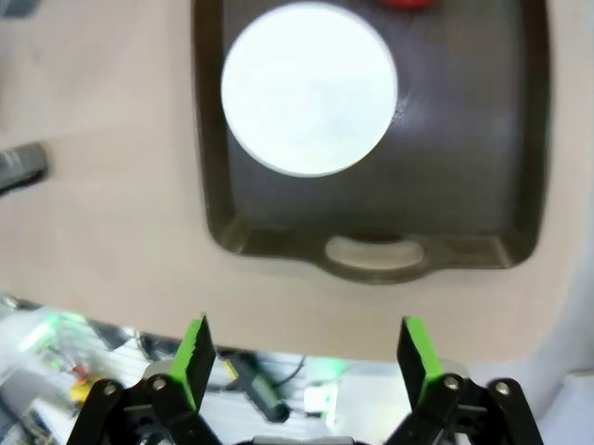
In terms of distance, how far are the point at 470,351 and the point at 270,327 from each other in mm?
219

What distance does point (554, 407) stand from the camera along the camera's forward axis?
1169 millimetres

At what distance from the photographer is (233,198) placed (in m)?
0.302

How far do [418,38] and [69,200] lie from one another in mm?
400

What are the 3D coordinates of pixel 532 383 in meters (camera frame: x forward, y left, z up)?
(1.113, -1.028, -0.695)

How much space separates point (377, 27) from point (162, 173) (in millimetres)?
232

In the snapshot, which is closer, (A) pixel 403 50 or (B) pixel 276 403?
(A) pixel 403 50

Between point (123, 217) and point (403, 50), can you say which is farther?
point (123, 217)

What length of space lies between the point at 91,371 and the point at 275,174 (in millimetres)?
749

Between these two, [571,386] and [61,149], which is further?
[571,386]

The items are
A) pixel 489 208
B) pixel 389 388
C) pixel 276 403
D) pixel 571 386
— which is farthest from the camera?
pixel 571 386

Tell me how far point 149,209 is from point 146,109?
0.330 ft

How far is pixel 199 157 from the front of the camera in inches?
10.55

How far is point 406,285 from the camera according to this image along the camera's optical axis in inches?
11.98

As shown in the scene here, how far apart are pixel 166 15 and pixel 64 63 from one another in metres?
0.140

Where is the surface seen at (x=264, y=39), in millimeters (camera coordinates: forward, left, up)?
(196, 21, 117)

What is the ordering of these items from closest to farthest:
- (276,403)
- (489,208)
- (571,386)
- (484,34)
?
(484,34), (489,208), (276,403), (571,386)

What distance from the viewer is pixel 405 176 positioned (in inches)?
10.61

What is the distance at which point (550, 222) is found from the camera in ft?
0.848

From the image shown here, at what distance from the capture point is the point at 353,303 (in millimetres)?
321

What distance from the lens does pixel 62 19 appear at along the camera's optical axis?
0.265m

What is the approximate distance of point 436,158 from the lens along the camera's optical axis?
26.0cm

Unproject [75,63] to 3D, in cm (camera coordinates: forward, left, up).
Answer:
(28.2, 23.6, 17.1)
